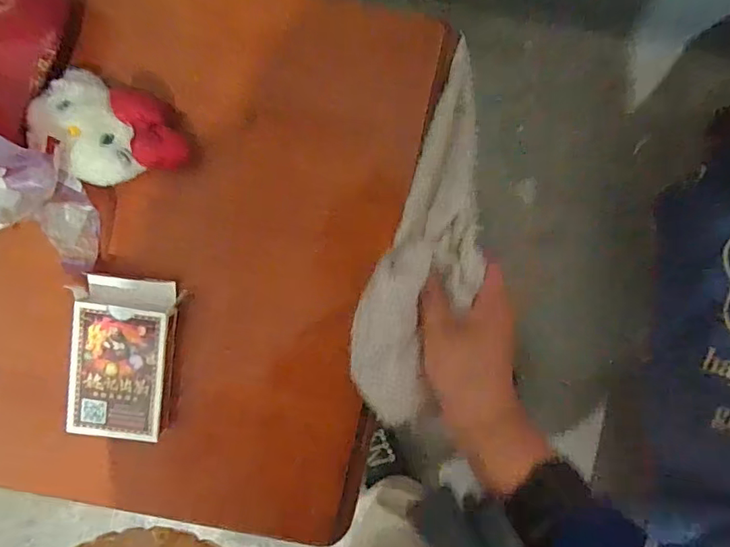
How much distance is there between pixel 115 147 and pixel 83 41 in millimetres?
79

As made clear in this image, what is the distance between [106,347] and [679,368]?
1.901ft

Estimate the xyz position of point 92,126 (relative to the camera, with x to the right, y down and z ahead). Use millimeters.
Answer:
(-159, -85, 303)

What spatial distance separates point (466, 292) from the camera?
1.109 ft

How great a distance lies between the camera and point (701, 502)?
544 mm

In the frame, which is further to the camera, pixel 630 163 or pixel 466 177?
pixel 630 163

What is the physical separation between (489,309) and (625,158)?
603 millimetres

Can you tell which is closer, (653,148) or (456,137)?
(456,137)

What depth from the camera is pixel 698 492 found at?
1.799 feet

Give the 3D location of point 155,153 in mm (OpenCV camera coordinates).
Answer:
(-125, -71, 311)

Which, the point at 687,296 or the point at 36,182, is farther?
the point at 687,296

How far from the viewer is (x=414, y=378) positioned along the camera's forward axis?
0.32 metres

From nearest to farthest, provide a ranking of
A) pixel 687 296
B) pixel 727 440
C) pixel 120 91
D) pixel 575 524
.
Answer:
pixel 575 524
pixel 120 91
pixel 727 440
pixel 687 296

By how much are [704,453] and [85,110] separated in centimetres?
63.6

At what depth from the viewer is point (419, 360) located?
0.33 meters

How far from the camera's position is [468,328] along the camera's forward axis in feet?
1.09

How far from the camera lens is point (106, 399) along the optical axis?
0.34 m

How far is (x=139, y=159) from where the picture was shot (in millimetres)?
310

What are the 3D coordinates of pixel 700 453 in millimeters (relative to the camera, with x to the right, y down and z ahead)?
(354, 190, 547)

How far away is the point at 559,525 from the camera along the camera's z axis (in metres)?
0.27

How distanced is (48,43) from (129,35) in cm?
4.7

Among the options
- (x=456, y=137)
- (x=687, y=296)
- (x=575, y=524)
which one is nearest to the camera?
(x=575, y=524)

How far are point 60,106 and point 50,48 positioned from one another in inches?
1.28
